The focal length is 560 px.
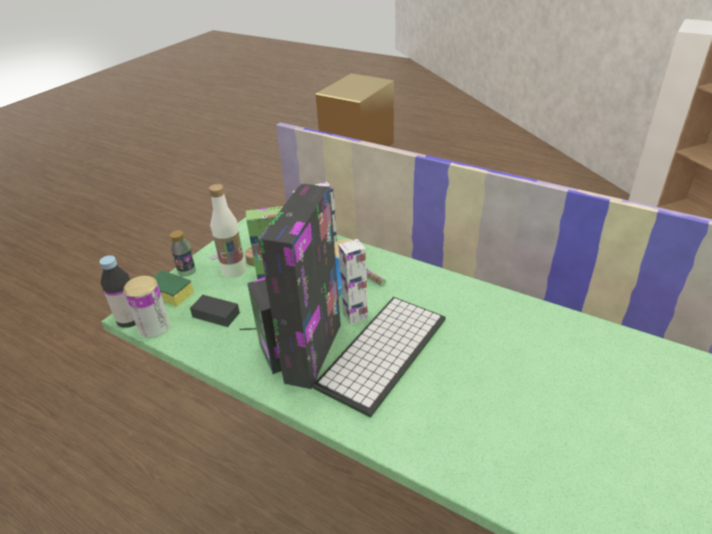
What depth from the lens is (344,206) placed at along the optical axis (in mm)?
1615

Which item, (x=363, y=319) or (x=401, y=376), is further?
(x=363, y=319)

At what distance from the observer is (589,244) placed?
1.27 meters

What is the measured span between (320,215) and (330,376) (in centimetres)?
31.2

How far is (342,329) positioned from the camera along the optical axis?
1.20 meters

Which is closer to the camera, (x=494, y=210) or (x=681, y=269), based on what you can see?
(x=681, y=269)

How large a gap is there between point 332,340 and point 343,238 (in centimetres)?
38.3

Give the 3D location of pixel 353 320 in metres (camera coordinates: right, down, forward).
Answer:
(-0.005, 0.115, 1.201)

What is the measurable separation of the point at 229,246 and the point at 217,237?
0.110 feet

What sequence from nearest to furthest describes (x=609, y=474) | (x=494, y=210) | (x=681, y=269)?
(x=609, y=474)
(x=681, y=269)
(x=494, y=210)

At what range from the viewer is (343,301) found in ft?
3.92

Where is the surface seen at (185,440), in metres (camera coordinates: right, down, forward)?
(-0.637, 0.647, 2.101)

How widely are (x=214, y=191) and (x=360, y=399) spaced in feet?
1.82

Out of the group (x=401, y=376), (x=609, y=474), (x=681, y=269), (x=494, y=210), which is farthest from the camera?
(x=494, y=210)

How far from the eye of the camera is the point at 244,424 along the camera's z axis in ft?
7.05

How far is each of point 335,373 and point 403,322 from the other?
196 mm

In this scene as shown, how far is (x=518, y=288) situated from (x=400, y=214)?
364 mm

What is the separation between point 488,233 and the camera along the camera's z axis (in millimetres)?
1400

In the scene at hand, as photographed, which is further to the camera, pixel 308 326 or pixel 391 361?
pixel 391 361

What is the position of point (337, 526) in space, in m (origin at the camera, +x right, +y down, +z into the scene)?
(-0.059, 0.837, 1.813)

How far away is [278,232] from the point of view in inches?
34.95

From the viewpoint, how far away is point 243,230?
151.7 centimetres

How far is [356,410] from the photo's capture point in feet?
3.35
